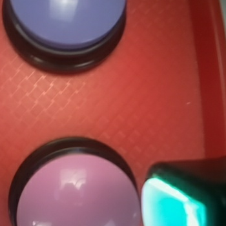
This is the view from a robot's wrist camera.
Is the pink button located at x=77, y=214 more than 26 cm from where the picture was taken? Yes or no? No
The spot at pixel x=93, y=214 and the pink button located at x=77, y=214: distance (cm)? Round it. ~1 cm
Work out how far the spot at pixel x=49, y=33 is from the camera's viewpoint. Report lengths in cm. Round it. ~12 cm
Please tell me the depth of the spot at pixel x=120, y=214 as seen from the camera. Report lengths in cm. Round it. ~12 cm
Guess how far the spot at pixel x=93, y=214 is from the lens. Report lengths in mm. ~112 mm
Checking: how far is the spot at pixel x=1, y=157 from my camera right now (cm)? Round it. ~13 cm
